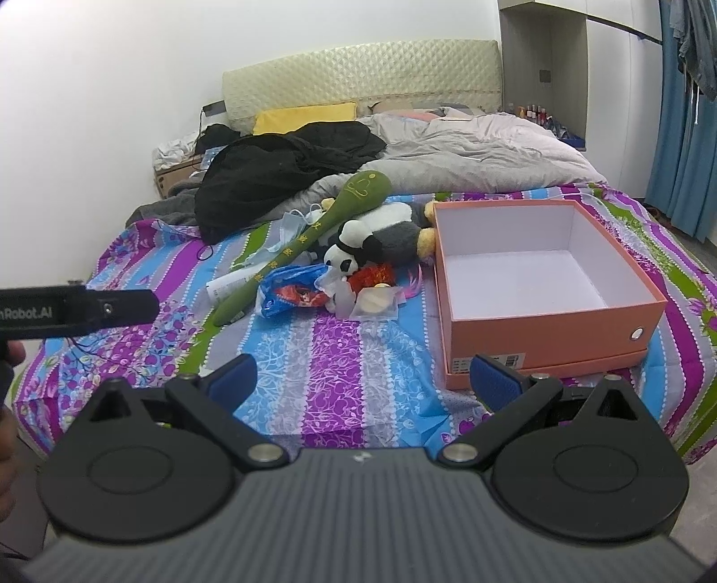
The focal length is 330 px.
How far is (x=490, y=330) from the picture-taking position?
349 mm

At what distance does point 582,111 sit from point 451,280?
183.9cm

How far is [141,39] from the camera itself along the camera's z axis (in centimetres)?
133.7

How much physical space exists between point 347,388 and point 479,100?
2107mm

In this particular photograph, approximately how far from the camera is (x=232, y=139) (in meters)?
1.878

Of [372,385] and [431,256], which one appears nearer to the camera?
[372,385]

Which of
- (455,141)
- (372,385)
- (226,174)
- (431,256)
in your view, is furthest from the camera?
(455,141)

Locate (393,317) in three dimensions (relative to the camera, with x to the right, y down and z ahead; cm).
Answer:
(4.6, 6.3, 53.0)

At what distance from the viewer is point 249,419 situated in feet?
1.320

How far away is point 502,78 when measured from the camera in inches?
70.74

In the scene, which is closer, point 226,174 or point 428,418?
point 428,418

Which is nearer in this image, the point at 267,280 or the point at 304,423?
the point at 304,423

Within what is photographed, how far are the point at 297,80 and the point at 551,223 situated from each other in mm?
1872

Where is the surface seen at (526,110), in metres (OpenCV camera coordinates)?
(1.091, -1.129, 1.860)

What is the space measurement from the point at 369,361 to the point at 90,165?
176.7cm

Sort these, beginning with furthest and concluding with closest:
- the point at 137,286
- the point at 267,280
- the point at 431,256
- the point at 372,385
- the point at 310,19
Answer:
the point at 310,19 → the point at 137,286 → the point at 431,256 → the point at 267,280 → the point at 372,385

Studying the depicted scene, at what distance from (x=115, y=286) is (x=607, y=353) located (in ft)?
3.535

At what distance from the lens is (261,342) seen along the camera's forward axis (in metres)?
0.531

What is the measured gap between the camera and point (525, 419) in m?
0.065

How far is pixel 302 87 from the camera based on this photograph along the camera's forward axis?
73.40 inches

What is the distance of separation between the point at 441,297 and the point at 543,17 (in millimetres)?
2288

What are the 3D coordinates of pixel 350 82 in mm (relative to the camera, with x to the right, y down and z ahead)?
(-94, -1238, 1857)

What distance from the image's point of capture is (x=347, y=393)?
1.395 ft
